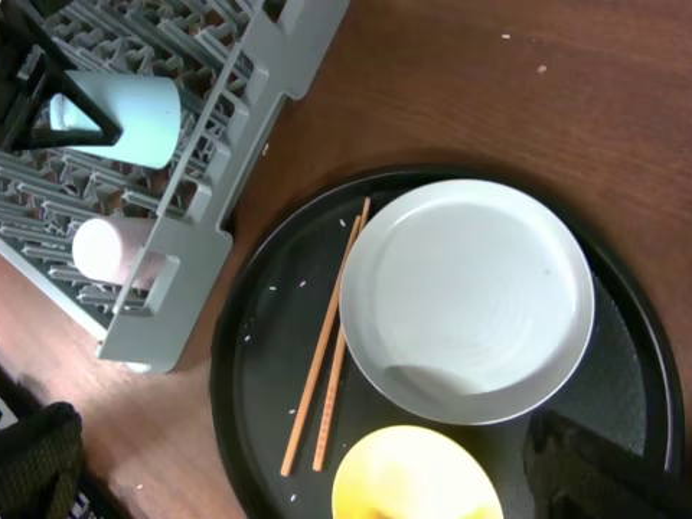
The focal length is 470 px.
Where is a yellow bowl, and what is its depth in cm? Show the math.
Pixel: (408, 475)
Edges: (338, 472), (483, 472)
Apparent span = 483 - 338 = 145 px
Real span: about 10.4 cm
Distance = focal length * real span / apparent span = 470 * 10.4 / 145 = 33.7 cm
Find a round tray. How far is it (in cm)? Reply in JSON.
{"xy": [619, 397], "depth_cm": 31.6}
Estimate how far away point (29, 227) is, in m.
0.605
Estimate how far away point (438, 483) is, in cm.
35.8
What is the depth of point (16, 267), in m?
0.586
